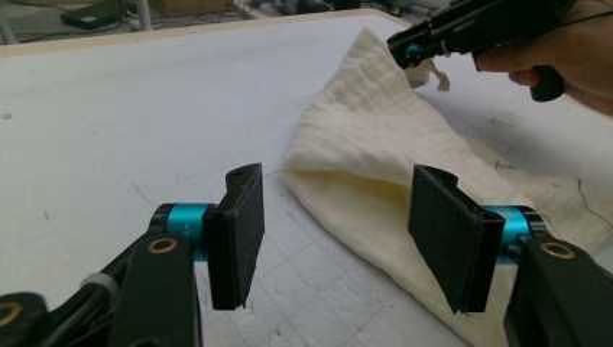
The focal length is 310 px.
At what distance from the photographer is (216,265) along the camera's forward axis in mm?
73

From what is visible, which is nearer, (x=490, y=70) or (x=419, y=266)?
(x=419, y=266)

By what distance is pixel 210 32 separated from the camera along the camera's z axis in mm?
367

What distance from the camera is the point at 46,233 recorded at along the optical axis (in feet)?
0.506

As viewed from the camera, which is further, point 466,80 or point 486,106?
point 466,80

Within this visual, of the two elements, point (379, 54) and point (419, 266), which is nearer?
point (419, 266)

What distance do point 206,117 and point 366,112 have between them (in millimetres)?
123

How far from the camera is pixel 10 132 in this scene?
0.656 feet

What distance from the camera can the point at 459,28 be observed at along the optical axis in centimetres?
24.1

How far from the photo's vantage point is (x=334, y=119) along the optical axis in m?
0.215

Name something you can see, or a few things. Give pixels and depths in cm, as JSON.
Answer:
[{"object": "cloth", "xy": [376, 152], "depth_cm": 18.2}]

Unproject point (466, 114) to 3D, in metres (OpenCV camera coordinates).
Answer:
(0.163, -0.060, 0.320)

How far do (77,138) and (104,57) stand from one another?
0.123 metres

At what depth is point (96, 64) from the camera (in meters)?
0.277

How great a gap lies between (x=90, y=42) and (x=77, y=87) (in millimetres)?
89

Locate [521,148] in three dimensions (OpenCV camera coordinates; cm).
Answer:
(20.0, -2.4, 29.0)

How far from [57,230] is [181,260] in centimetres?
13.9

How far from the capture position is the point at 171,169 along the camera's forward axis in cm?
19.9
